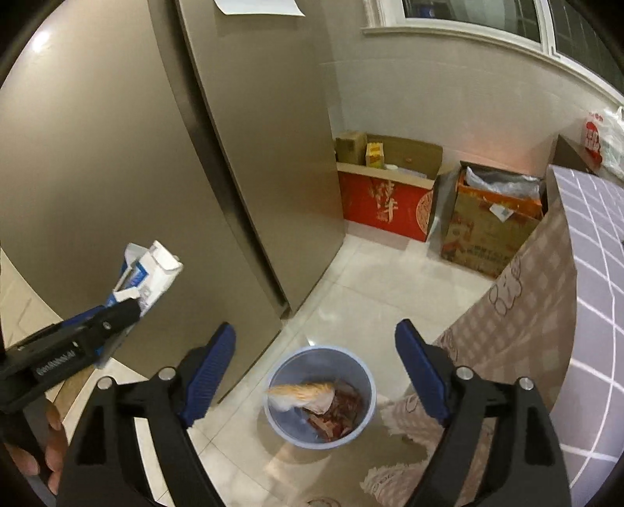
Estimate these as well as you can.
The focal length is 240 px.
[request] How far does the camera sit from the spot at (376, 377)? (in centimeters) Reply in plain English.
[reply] The range from the camera to the spot at (376, 377) is 69.6 centimeters.
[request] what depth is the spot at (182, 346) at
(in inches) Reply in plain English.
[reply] The estimated depth of the spot at (182, 346) from the camera is 19.1 inches.
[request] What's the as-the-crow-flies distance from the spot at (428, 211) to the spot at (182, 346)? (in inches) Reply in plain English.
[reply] In the real scene, the spot at (428, 211) and the spot at (182, 346) are separated by 38.9 inches, point to point.
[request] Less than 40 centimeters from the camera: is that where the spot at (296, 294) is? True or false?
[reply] false
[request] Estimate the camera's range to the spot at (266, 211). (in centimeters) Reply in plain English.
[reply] The distance between the lens and the spot at (266, 211) is 60.0 centimeters.
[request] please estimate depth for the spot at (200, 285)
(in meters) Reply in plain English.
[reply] The spot at (200, 285) has a depth from the camera of 0.491 meters.
